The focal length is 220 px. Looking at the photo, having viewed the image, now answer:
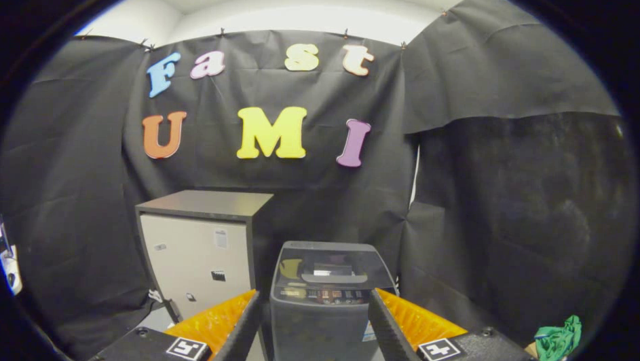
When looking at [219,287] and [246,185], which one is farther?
[246,185]

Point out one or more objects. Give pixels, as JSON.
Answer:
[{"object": "beige cabinet", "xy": [198, 267]}]

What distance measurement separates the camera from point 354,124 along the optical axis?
0.664 m

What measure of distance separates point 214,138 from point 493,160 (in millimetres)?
804

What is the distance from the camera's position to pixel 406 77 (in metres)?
0.666

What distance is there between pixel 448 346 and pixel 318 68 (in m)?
0.760

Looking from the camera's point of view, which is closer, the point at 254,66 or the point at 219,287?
the point at 219,287

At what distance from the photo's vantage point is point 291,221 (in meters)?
0.670

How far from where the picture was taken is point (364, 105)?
66.0 centimetres

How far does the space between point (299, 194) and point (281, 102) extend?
32.9 centimetres

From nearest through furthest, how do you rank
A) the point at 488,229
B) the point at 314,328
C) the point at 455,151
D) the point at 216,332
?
1. the point at 216,332
2. the point at 314,328
3. the point at 488,229
4. the point at 455,151

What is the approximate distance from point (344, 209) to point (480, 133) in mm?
509

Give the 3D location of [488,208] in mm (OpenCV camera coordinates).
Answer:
(460, 67, 461)

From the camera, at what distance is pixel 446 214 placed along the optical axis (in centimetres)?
59.5

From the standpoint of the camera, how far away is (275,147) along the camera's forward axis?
63.6 centimetres

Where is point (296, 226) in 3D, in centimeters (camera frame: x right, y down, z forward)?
(-7.5, 16.6, 67.5)

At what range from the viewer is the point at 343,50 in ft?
2.041

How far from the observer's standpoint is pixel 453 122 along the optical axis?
567mm
